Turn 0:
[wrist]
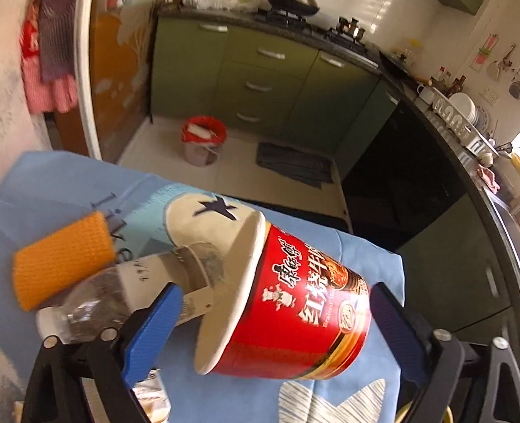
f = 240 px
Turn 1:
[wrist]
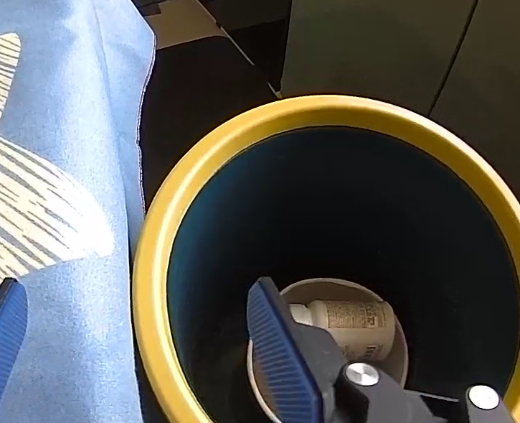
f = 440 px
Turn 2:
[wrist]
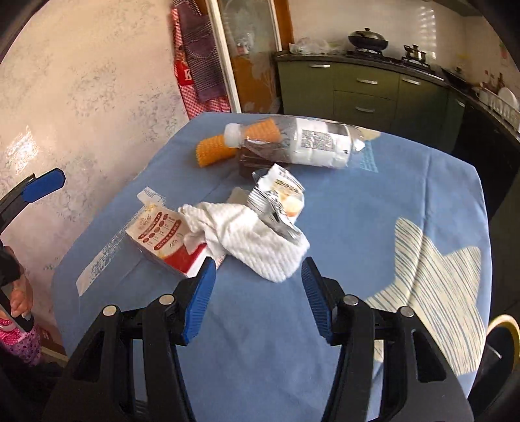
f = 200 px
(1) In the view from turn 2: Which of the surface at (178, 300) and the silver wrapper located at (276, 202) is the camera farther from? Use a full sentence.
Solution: In terms of distance to the camera, between the surface at (178, 300) and the silver wrapper located at (276, 202) the larger belongs to the silver wrapper located at (276, 202).
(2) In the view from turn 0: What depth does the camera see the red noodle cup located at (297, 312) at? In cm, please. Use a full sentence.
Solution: From where the picture was taken, the red noodle cup located at (297, 312) is about 12.6 centimeters away.
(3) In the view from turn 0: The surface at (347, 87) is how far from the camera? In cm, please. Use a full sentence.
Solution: Seen from the camera, the surface at (347, 87) lies at a depth of 117.1 centimeters.
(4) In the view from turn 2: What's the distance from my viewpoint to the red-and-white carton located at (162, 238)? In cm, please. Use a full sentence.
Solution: From where the picture was taken, the red-and-white carton located at (162, 238) is about 18.3 centimeters away.
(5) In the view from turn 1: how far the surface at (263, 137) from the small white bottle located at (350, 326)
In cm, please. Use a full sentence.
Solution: The vector from the surface at (263, 137) to the small white bottle located at (350, 326) has a length of 15.1 centimeters.
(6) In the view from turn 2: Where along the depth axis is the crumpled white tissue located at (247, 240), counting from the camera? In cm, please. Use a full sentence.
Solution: From the lens, the crumpled white tissue located at (247, 240) is about 16.7 centimeters away.
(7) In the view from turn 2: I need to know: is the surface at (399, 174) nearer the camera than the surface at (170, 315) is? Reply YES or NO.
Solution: NO
